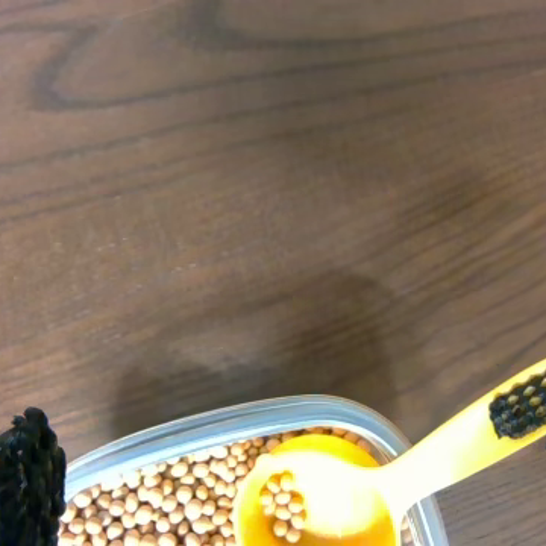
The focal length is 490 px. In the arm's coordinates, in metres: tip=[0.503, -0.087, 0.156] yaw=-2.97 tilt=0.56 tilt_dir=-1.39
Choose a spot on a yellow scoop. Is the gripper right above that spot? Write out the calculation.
Yellow scoop: pixel (358, 493)
Spot straight below the gripper: (290, 395)
Gap right in the image ≈ 0.025 m
Gap up in the image ≈ -0.035 m
Image right, in the arm's axes = (cos(yaw), sin(yaw)) = (cos(-2.97), sin(-2.97)) = (-0.985, -0.171)
Image up, in the arm's axes = (-sin(yaw), cos(yaw)) = (0.171, -0.985)
Move = gap right × image right + gap up × image up = 0.025 × (-0.985, -0.171) + (-0.035) × (0.171, -0.985) = (-0.031, 0.030) m
New position = tip + move = (0.503, -0.087) + (-0.031, 0.030) = (0.472, -0.057) m
Length of the move = √((-0.031)² + 0.030²) = 0.043 m
Lined up (within 0.02 m)? 0.043 ≥ 0.02, so no
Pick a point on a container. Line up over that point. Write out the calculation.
Container: pixel (264, 417)
Spot straight below the gripper: (290, 395)
Gap right in the image ≈ -0.010 m
Gap up in the image ≈ -0.008 m
Image right, in the arm's axes = (cos(yaw), sin(yaw)) = (cos(-2.97), sin(-2.97)) = (-0.985, -0.171)
Image up, in the arm's axes = (-sin(yaw), cos(yaw)) = (0.171, -0.985)
Move = gap right × image right + gap up × image up = -0.010 × (-0.985, -0.171) + (-0.008) × (0.171, -0.985) = (0.008, 0.010) m
New position = tip + move = (0.503, -0.087) + (0.008, 0.010) = (0.511, -0.077) m
Length of the move = √(0.008² + 0.010²) = 0.013 m
Already lined up (within 0.02 m)? 0.013 < 0.02, so yes
